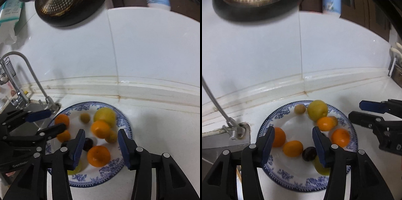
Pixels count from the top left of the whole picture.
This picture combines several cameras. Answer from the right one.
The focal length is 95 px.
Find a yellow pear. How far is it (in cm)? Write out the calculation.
Pixel: (317, 109)
Edge pixels: (308, 115), (327, 104)
Span in the image = √((327 − 308)² + (115 − 104)²) = 22 px
Physical span ≈ 4.7 cm
Depth = focal length × physical span ÷ span in the image = 95 × 4.7 ÷ 22 = 20.3 cm
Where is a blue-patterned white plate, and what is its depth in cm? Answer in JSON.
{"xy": [288, 176], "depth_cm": 12.8}
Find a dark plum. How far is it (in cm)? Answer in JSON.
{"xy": [309, 153], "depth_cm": 14.2}
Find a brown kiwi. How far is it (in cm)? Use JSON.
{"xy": [300, 108], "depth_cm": 23.1}
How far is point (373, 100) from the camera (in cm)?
25.5
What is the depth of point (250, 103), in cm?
26.3
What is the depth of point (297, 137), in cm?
19.0
